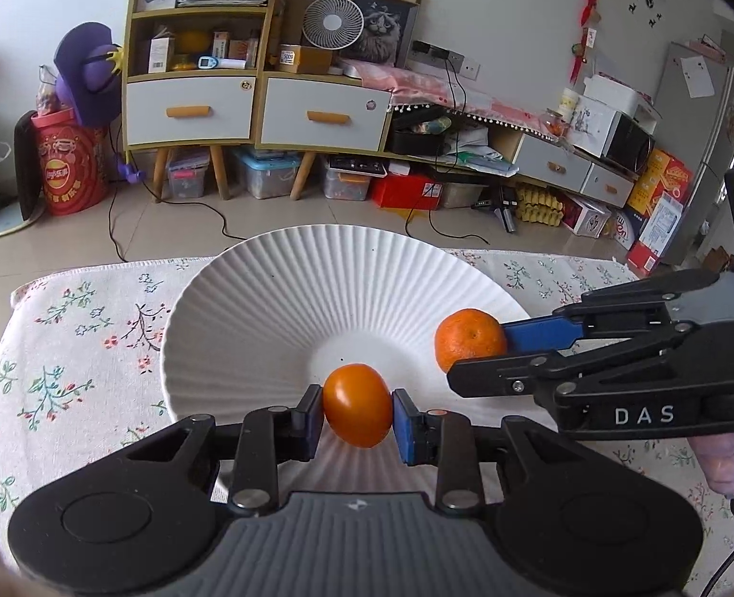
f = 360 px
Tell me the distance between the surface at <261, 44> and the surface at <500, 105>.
Approximately 837 mm

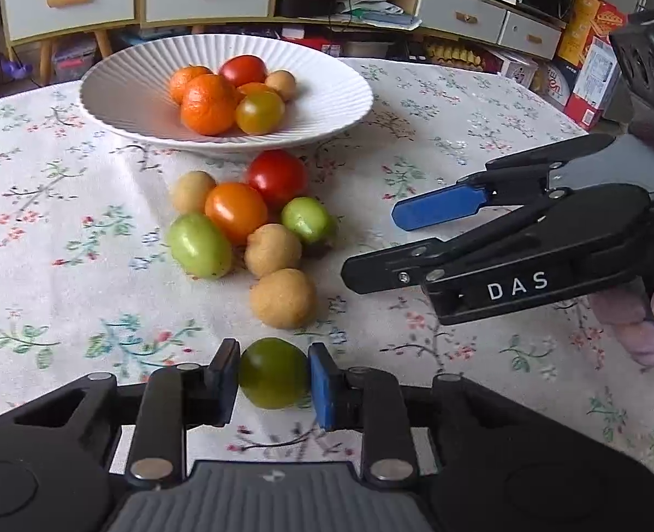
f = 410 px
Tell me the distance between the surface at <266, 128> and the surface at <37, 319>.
Approximately 175 mm

